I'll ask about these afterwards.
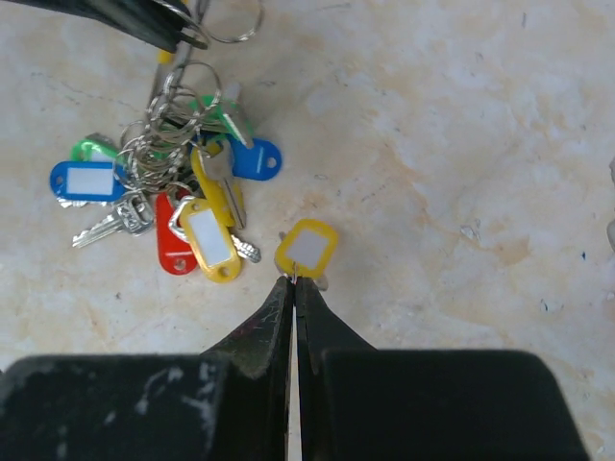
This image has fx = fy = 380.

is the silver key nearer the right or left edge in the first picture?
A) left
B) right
A
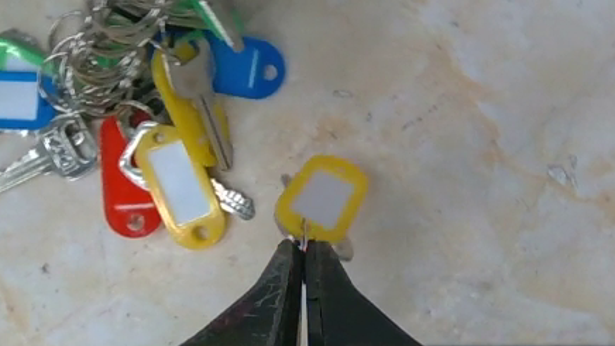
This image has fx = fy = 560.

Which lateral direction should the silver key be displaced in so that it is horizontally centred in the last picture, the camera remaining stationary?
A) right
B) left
A
